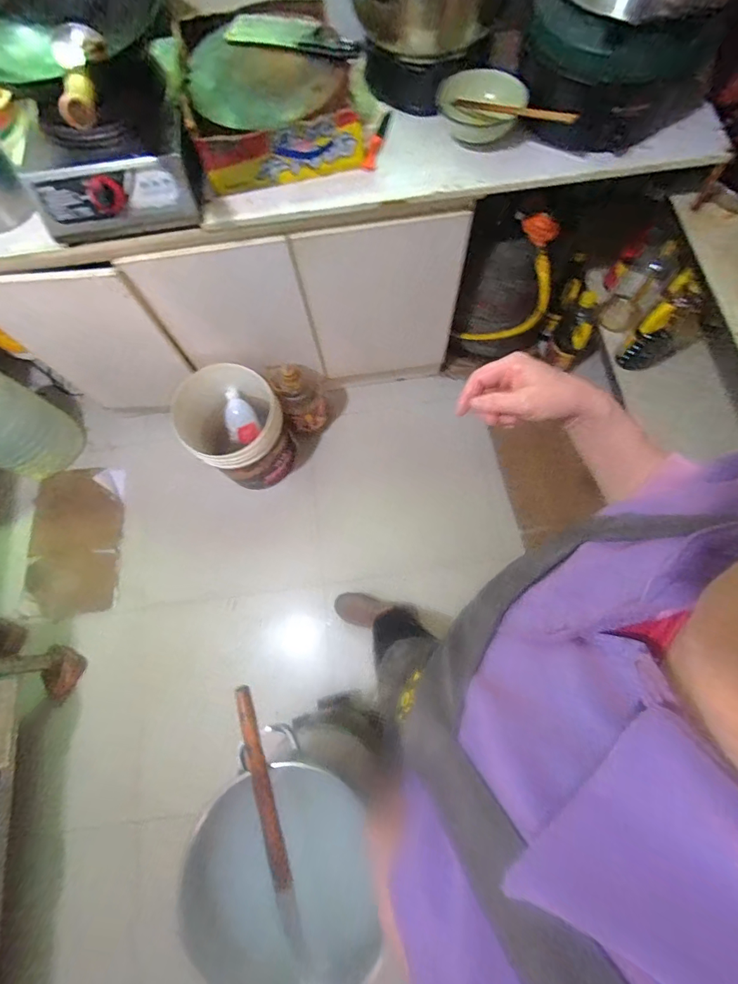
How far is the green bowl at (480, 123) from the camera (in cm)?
85.4
